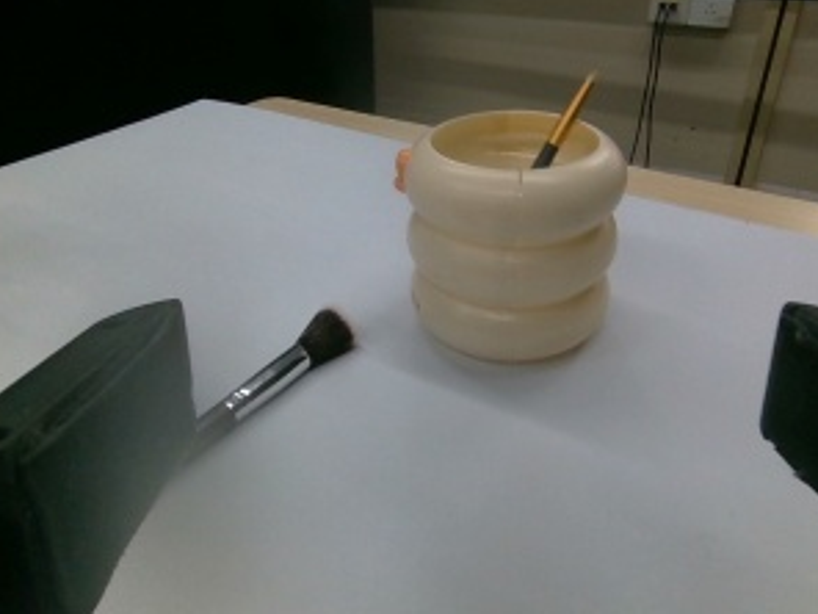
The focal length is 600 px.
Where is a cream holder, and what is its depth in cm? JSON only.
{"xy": [515, 230], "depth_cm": 24.9}
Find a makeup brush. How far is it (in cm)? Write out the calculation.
Location: (327, 338)
Edge pixels: (189, 457), (345, 321)
Apparent span = sqrt((345 - 189)**2 + (457 - 321)**2) = 207 px
Physical span ~ 9.5 cm
Distance = focal length * physical span / apparent span = 600 * 9.5 / 207 = 27.5 cm
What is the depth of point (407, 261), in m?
0.379
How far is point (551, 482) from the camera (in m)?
0.236
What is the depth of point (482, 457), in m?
0.248
